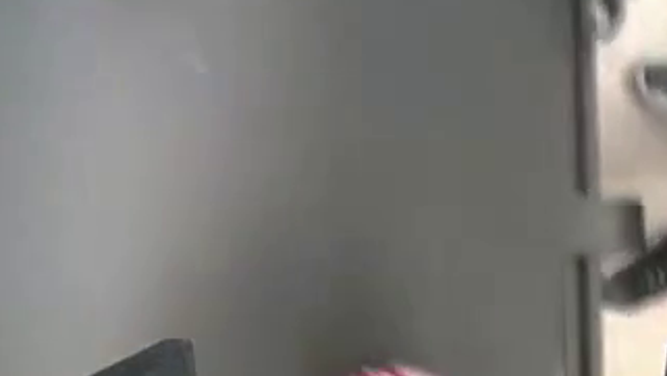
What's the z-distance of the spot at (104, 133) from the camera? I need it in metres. 0.271
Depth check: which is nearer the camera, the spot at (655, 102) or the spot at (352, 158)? spot at (352, 158)
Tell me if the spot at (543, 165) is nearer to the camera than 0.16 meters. No.
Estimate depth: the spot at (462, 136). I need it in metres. 0.291
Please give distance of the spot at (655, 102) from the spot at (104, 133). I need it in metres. 1.156
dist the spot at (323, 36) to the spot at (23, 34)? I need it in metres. 0.116
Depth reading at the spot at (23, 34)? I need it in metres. 0.272
